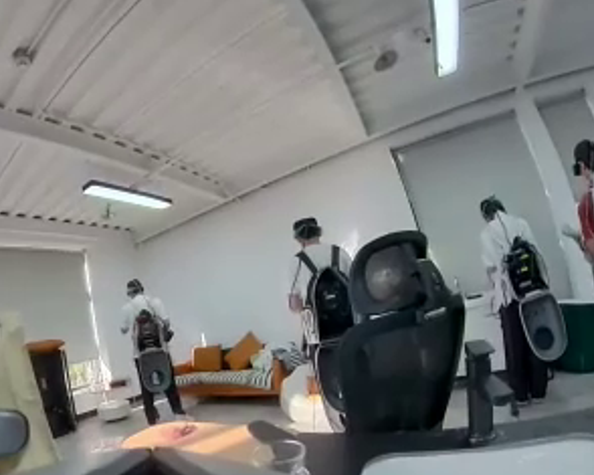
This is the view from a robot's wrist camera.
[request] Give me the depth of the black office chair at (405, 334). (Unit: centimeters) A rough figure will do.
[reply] 75 centimeters
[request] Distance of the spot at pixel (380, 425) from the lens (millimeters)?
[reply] 714 millimeters
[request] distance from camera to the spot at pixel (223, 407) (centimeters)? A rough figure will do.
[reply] 322 centimeters
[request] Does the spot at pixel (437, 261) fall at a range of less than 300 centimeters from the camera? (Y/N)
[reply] N
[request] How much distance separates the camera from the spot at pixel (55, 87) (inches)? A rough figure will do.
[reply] 66 inches
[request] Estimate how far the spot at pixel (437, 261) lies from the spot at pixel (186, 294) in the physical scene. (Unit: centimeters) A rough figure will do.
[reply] 334 centimeters
